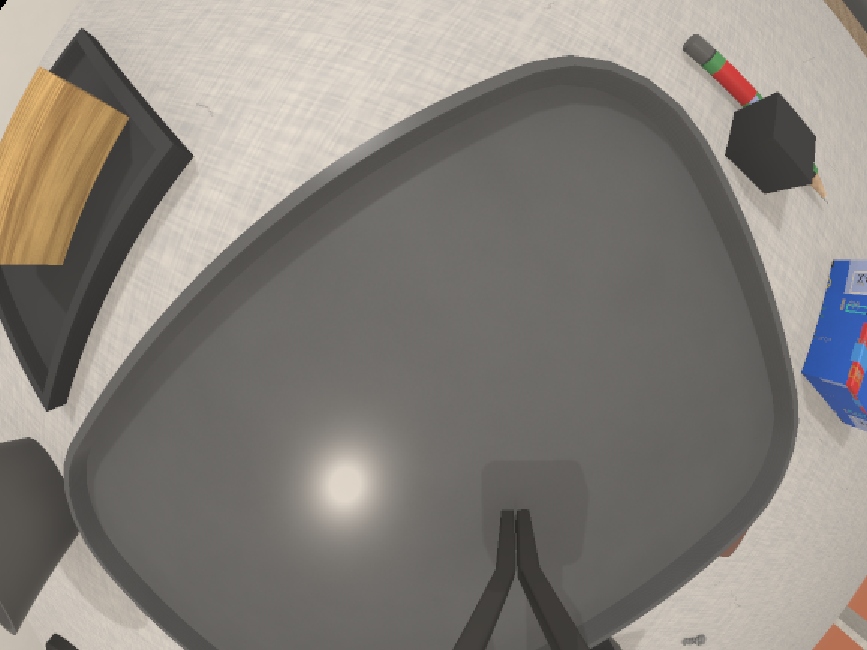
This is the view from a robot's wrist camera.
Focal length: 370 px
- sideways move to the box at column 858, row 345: Right by 16 cm
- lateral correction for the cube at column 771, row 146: Right
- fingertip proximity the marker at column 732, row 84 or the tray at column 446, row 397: The tray
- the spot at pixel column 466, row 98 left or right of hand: Left
